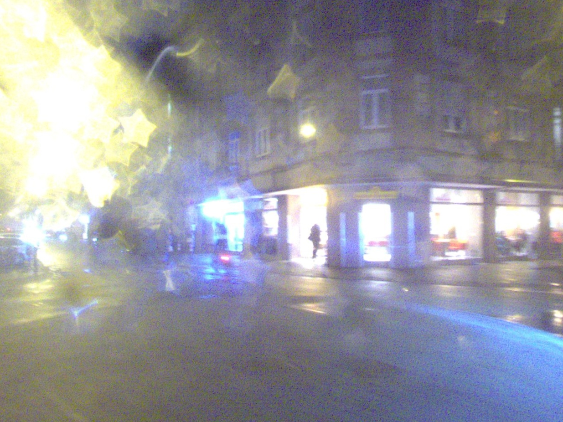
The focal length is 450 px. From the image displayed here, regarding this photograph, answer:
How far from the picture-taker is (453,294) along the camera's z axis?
10363 mm

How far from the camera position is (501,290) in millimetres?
10893

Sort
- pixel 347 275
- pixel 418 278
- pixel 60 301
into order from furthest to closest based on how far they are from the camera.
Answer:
pixel 347 275 → pixel 418 278 → pixel 60 301

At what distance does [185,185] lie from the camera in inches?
1325

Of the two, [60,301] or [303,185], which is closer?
[60,301]

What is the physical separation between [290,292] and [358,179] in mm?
6379

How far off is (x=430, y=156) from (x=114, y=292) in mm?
11983

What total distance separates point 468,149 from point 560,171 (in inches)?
251

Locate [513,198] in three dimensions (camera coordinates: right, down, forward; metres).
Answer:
(9.77, -0.51, 19.38)

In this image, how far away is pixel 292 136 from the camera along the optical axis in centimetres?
2059

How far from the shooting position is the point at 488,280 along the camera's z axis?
13220mm

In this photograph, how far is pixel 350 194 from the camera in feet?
55.9

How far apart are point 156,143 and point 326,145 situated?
2701cm

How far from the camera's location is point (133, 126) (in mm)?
49648

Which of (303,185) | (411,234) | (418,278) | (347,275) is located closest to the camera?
(418,278)

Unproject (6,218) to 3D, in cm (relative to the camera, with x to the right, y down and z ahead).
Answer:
(-4648, 128, 7609)

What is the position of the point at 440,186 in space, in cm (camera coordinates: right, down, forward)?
(598, -88, 1721)

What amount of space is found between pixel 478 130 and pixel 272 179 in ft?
30.1

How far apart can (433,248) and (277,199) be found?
735cm

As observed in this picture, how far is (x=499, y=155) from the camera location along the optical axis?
61.8ft

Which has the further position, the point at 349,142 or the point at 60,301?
the point at 349,142

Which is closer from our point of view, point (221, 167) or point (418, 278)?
point (418, 278)

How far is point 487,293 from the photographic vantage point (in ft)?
33.8
